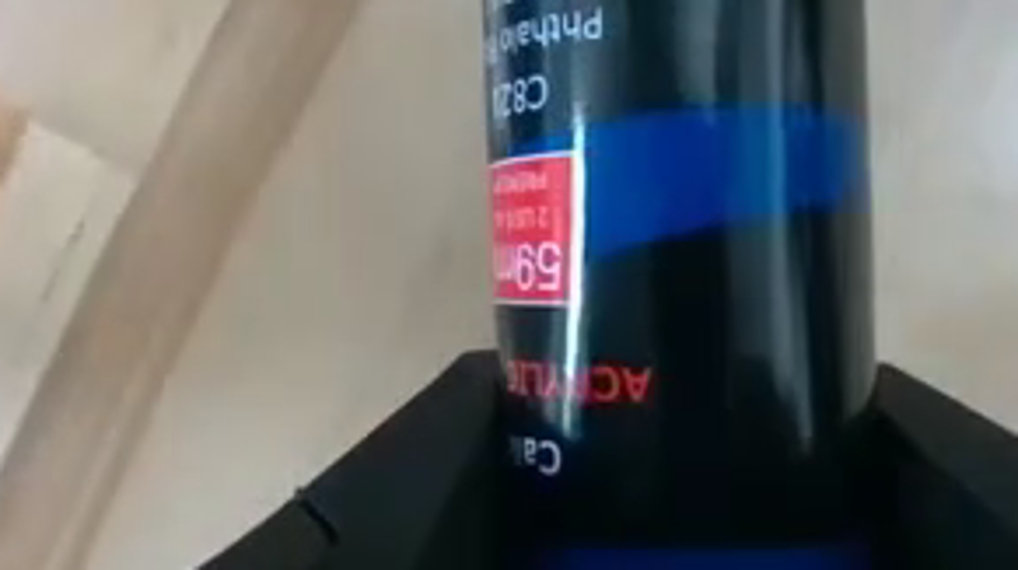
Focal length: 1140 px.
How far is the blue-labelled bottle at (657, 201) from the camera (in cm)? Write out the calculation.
Real span ≈ 3.0 cm
Opposite edges: (492, 206), (866, 196)
Apparent span = sqrt((866 - 492)^2 + (206 - 196)^2) = 374 px
Distance from the camera = focal length * real span / apparent span = 1140 * 3.0 / 374 = 9.1 cm
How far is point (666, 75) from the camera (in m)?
0.086
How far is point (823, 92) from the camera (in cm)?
8.9
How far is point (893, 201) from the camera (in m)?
0.186
